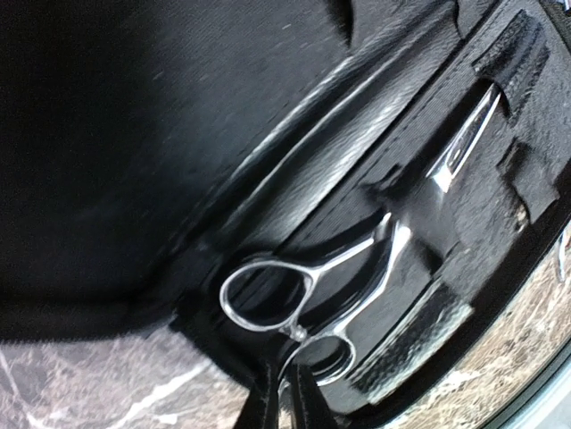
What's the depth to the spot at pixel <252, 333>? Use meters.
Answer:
approximately 0.097 meters
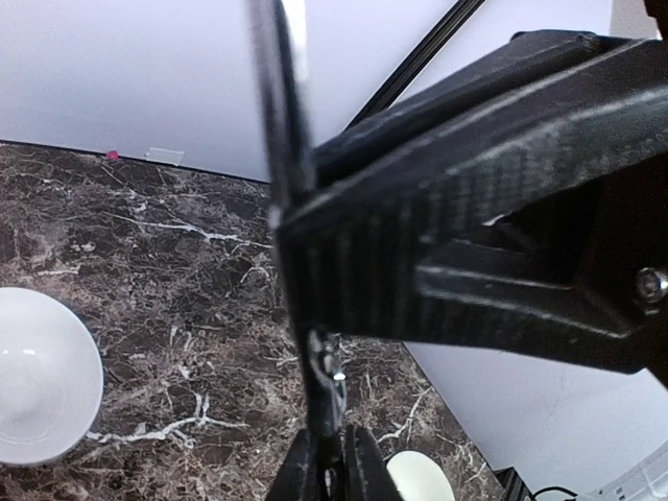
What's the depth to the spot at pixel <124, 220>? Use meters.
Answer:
approximately 0.378 meters
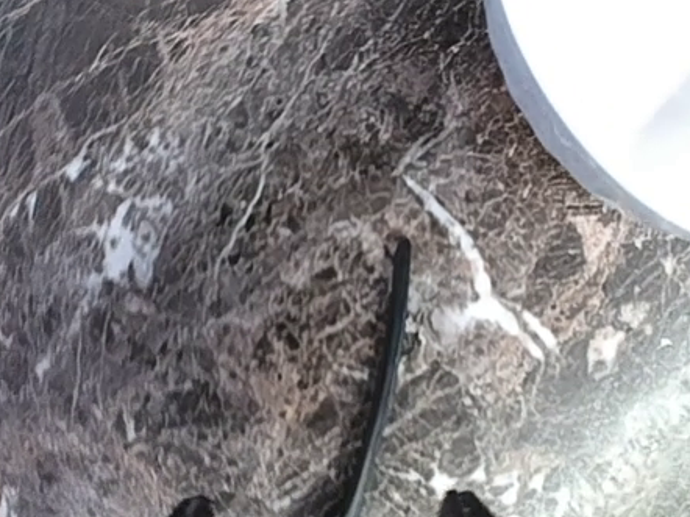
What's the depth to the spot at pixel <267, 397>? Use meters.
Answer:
approximately 0.165 meters
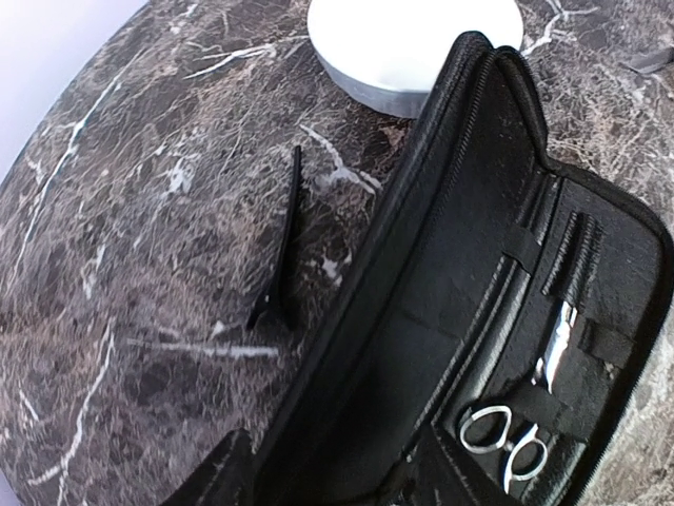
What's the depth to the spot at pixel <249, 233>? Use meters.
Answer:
approximately 0.222 meters
